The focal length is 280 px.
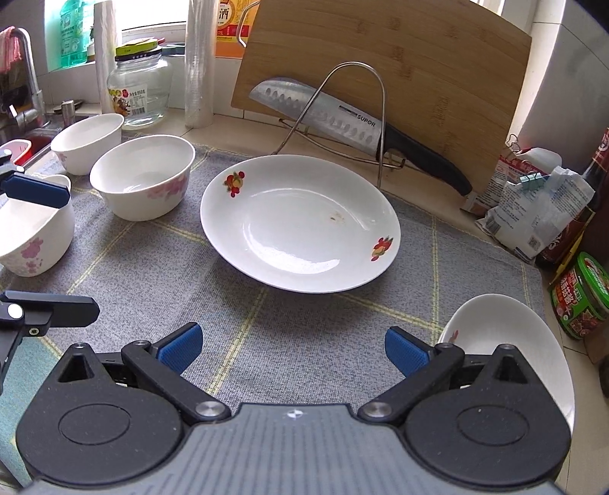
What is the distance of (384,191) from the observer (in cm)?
31.5

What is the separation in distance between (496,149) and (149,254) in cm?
39.9

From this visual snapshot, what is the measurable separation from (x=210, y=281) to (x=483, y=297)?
0.725 ft

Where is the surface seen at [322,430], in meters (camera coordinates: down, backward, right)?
(0.033, -0.048, 0.006)

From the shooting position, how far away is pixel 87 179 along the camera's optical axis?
275mm

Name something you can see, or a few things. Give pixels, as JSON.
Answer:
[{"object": "sink", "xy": [39, 142]}]

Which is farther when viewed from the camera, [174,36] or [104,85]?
[174,36]

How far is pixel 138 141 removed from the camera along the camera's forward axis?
0.256 metres

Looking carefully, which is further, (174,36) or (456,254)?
(174,36)

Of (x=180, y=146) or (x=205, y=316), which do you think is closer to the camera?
(x=205, y=316)

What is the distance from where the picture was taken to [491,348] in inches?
7.75

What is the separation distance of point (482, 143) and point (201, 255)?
337 millimetres

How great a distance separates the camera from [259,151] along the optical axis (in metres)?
0.359

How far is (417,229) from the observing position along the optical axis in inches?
11.83

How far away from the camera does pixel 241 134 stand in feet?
1.285

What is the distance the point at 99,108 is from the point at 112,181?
398 mm

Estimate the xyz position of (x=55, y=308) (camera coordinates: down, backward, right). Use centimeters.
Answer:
(2.0, -8.8, -10.2)

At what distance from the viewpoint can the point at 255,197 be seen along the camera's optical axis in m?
0.283
